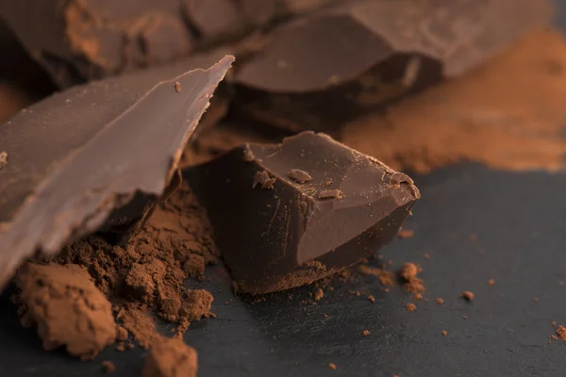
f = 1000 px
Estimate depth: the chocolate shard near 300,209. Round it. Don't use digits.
Fifteen centimetres
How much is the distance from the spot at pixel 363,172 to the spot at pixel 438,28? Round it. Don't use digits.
Six centimetres
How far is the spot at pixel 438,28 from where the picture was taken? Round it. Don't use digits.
Twenty centimetres
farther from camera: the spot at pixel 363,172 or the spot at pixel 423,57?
The spot at pixel 423,57
